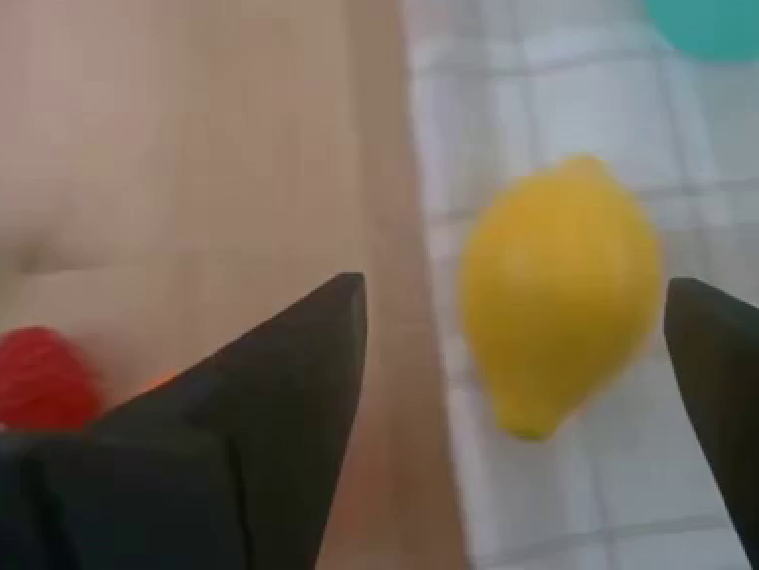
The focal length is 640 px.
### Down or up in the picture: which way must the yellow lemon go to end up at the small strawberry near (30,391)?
down

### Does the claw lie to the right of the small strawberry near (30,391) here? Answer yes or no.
Yes

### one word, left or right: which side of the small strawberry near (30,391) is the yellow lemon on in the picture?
right

